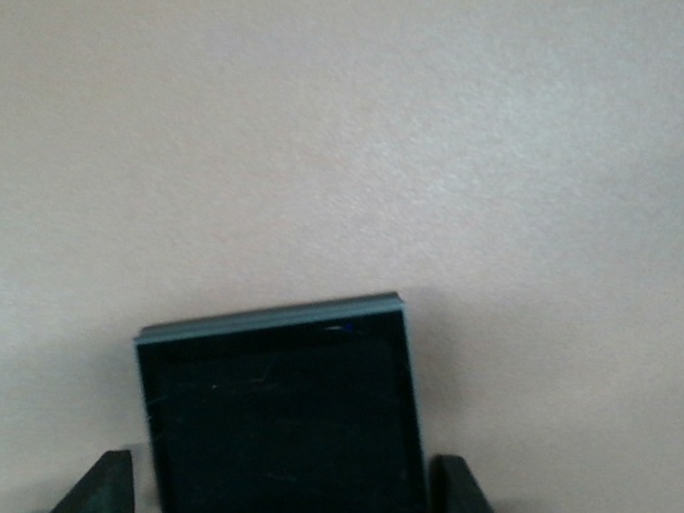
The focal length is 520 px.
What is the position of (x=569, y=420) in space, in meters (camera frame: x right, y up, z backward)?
(0.063, -0.045, -0.142)

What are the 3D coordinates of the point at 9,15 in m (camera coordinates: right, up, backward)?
(-0.100, 0.073, -0.152)

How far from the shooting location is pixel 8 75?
152mm

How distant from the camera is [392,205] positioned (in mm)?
146

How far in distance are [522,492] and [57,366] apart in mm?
140

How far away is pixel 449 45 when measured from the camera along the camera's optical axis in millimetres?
146

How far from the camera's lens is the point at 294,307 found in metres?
0.144

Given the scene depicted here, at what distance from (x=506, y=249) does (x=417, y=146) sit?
3.8 cm

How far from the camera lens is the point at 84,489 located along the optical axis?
121 millimetres

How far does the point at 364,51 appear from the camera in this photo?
0.482 feet

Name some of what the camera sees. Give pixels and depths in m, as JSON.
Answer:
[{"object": "small squarish black phone", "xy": [284, 448], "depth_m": 0.133}, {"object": "tabletop", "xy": [319, 129], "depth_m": 0.147}]

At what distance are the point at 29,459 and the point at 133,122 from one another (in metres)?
0.106

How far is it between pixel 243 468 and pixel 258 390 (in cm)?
2.1

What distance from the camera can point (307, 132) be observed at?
0.483 ft

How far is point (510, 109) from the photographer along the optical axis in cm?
14.5
